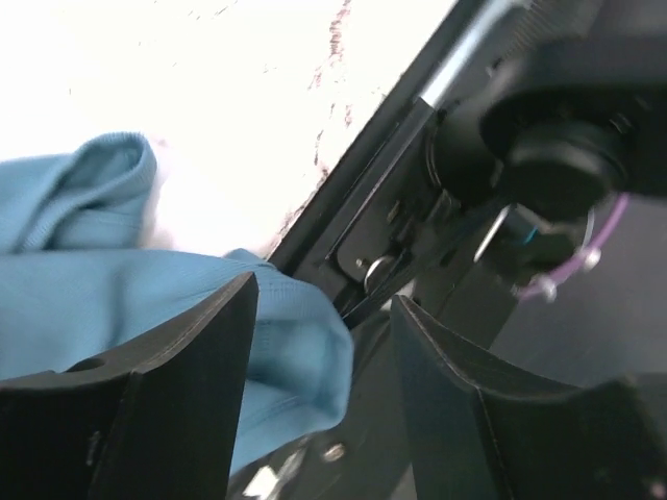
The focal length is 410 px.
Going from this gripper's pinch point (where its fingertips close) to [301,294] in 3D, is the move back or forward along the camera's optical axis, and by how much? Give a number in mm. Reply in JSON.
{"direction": "forward", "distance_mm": 45}

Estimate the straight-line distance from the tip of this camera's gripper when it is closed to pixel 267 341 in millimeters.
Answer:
70

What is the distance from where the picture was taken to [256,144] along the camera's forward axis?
213 millimetres

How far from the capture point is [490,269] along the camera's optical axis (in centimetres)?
24.9

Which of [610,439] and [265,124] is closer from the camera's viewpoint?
[610,439]

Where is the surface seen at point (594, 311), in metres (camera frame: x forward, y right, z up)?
(0.272, 0.174, -0.038)

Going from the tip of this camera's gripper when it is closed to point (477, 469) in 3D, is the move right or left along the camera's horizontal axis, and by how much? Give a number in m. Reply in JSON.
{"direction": "right", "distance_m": 0.028}

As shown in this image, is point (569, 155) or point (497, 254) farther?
point (497, 254)

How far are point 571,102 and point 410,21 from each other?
0.155 m

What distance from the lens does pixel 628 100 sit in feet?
0.344

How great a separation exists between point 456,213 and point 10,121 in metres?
0.225

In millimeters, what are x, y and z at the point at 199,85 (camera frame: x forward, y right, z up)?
(205, -69, 85)

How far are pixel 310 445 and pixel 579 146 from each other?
0.190 meters

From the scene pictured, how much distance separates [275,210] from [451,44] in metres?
0.148

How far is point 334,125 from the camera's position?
22.4 cm

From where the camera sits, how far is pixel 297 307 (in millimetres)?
193

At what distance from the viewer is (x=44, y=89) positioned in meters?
0.186

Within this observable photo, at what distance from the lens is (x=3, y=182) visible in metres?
0.169

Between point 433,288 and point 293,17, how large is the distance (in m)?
0.168

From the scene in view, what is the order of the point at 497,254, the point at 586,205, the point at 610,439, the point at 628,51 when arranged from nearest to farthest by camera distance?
the point at 610,439
the point at 628,51
the point at 586,205
the point at 497,254

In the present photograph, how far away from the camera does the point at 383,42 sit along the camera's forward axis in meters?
0.232

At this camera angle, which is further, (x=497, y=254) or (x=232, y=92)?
(x=497, y=254)

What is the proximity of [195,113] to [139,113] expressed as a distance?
0.026m

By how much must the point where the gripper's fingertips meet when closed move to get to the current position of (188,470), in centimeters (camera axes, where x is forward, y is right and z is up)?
(-6.2, -2.6, -2.8)

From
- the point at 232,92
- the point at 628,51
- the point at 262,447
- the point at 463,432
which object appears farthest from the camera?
the point at 232,92

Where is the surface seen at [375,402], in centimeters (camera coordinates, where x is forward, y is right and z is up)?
(23.0, 2.2, -8.3)

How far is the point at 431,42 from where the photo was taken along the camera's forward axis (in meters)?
0.240
